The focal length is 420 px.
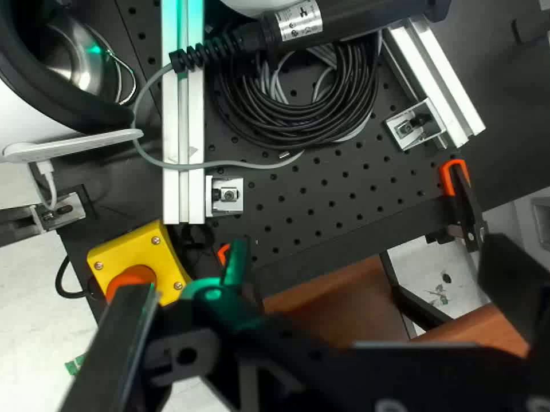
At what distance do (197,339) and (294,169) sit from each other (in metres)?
0.356

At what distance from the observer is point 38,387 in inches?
45.84

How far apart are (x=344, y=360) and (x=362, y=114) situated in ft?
1.312

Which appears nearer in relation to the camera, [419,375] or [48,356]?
[419,375]

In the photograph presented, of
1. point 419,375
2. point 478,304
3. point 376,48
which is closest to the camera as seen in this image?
point 419,375

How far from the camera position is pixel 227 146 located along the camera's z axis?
1.479 ft

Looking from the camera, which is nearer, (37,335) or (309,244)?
(309,244)

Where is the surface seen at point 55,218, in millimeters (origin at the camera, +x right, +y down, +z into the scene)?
(-216, 13, 424)

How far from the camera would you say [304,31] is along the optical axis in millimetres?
384

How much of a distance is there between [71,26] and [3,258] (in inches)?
36.93

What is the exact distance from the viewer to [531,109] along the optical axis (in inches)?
19.54

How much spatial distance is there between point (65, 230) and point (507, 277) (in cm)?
43.0

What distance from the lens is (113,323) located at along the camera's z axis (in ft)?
0.335

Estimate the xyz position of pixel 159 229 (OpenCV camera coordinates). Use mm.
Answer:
(-109, 22, 402)

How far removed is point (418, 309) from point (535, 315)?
0.934 meters

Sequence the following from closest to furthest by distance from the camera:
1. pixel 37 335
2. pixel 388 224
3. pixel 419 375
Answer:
pixel 419 375
pixel 388 224
pixel 37 335

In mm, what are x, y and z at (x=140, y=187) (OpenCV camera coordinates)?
(-144, -19, 456)

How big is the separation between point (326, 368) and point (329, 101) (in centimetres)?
38.7

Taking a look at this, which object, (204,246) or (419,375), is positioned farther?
(204,246)

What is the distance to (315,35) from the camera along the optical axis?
39.1 centimetres

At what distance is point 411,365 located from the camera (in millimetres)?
91

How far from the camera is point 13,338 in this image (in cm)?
114.8

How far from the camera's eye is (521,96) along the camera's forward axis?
0.493 meters
